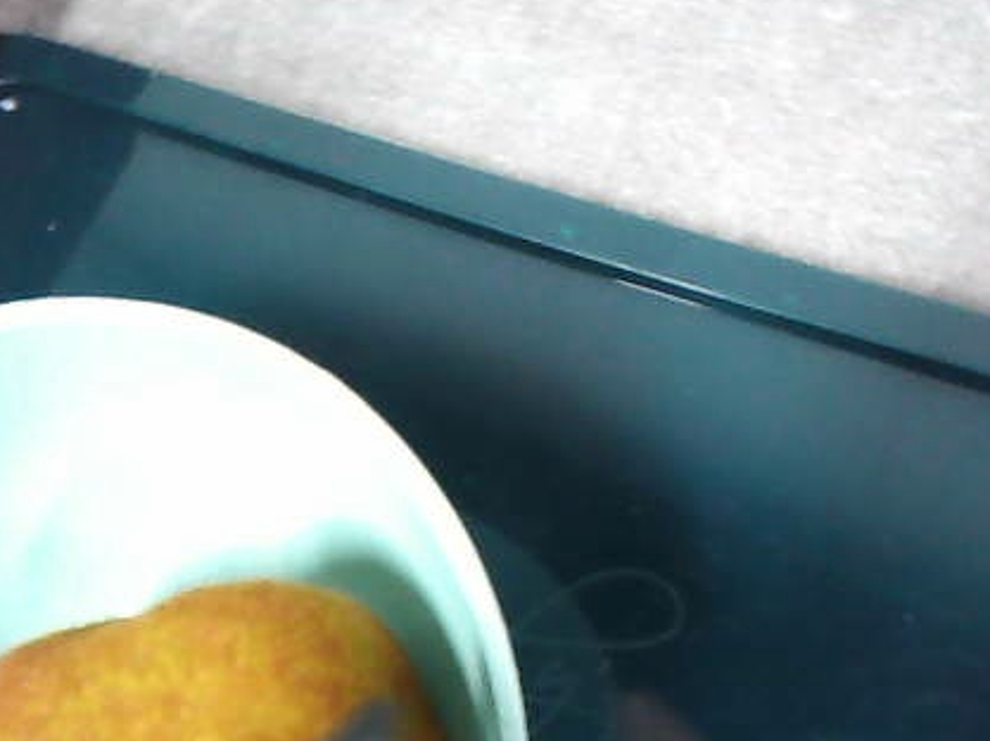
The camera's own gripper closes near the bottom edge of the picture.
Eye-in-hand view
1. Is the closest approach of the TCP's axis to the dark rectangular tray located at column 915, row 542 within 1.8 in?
no
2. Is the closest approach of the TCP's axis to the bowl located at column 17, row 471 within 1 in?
no
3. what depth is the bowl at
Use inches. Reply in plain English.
The picture puts the bowl at a depth of 6.2 in.
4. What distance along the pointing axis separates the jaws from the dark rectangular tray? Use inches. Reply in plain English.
The along-axis distance from the fingertips to the dark rectangular tray works out to 1.7 in.
